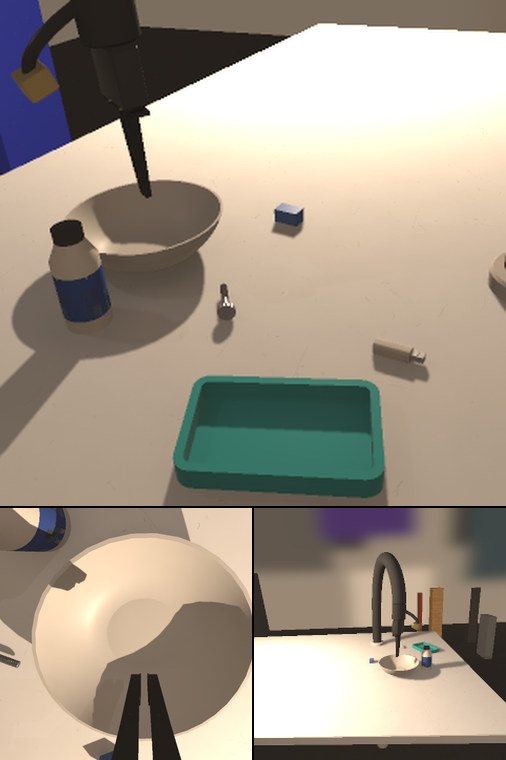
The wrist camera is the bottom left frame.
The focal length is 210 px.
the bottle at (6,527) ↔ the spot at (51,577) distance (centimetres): 9.5
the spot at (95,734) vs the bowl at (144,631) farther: spot at (95,734)
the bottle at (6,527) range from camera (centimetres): 12.0
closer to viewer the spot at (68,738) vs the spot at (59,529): spot at (59,529)
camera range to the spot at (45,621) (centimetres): 18.3
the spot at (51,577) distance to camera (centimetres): 21.4
